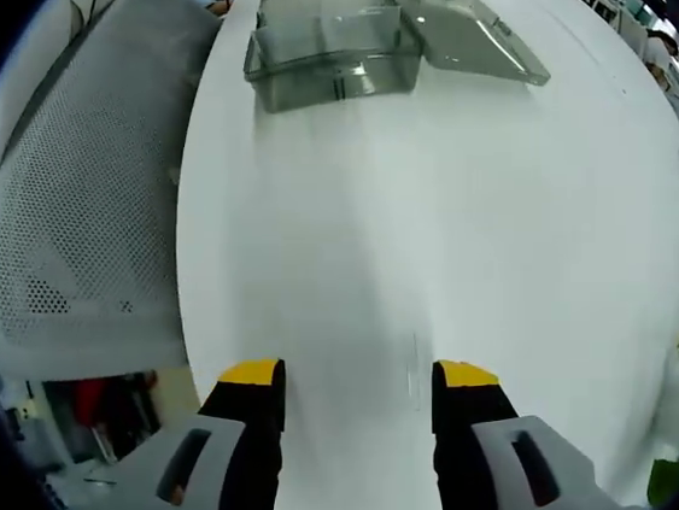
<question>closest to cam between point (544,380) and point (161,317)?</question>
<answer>point (544,380)</answer>
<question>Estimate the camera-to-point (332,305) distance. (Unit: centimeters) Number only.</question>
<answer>13.8</answer>
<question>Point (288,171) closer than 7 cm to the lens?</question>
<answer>no</answer>
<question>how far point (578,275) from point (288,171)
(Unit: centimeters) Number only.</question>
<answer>21.3</answer>
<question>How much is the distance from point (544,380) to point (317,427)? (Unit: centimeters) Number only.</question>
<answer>14.9</answer>
